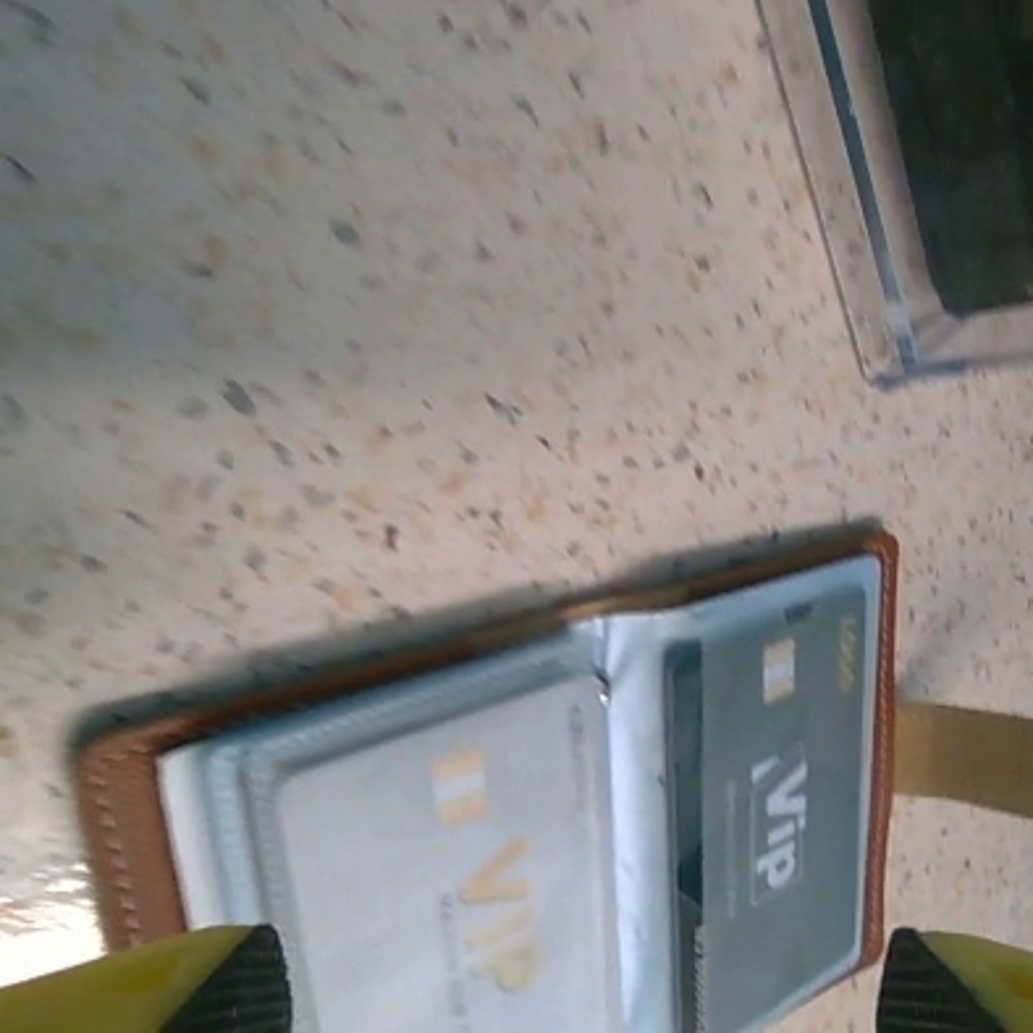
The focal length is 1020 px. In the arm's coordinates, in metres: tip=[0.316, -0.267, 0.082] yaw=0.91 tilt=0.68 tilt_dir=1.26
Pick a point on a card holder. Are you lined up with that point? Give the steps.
Card holder: at (124, 832)
Where the gripper would land, going straight down: (327, 775)
Error right in the picture ≈ -0.024 m
Error up in the picture ≈ -0.005 m
Picture right, in the arm's axes = (cos(yaw), sin(yaw)) = (cos(0.91), sin(0.91)) = (0.614, 0.790)
Picture up, in the arm's axes = (-sin(yaw), cos(yaw)) = (-0.790, 0.614)
Move = error right × picture right + error up × picture up = -0.024 × (0.614, 0.790) + (-0.005) × (-0.790, 0.614) = (-0.011, -0.022) m
New position = tip + move = (0.316, -0.267) + (-0.011, -0.022) = (0.305, -0.289) m
Distance to move = √((-0.011)² + (-0.022)²) = 0.025 m
Lined up (within 0.02 m)? 0.025 ≥ 0.02, so no
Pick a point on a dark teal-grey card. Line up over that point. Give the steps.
Dark teal-grey card: at (766, 832)
Where the gripper would land, going straight down: (327, 775)
Error right in the picture ≈ 0.088 m
Error up in the picture ≈ -0.034 m
Picture right, in the arm's axes = (cos(yaw), sin(yaw)) = (cos(0.91), sin(0.91)) = (0.614, 0.790)
Picture up, in the arm's axes = (-sin(yaw), cos(yaw)) = (-0.790, 0.614)
Move = error right × picture right + error up × picture up = 0.088 × (0.614, 0.790) + (-0.034) × (-0.790, 0.614) = (0.081, 0.049) m
New position = tip + move = (0.316, -0.267) + (0.081, 0.049) = (0.397, -0.218) m
Distance to move = √(0.081² + 0.049²) = 0.095 m
Lined up already (within 0.02 m)? 0.095 ≥ 0.02, so no
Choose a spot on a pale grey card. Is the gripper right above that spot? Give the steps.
Pale grey card: at (426, 937)
Where the gripper would land, going straight down: (327, 775)
Error right in the picture ≈ 0.014 m
Error up in the picture ≈ -0.030 m
Picture right, in the arm's axes = (cos(yaw), sin(yaw)) = (cos(0.91), sin(0.91)) = (0.614, 0.790)
Picture up, in the arm's axes = (-sin(yaw), cos(yaw)) = (-0.790, 0.614)
Move = error right × picture right + error up × picture up = 0.014 × (0.614, 0.790) + (-0.030) × (-0.790, 0.614) = (0.032, -0.007) m
New position = tip + move = (0.316, -0.267) + (0.032, -0.007) = (0.348, -0.274) m
Distance to move = √(0.032² + (-0.007)²) = 0.033 m
Lined up (within 0.02 m)? 0.033 ≥ 0.02, so no
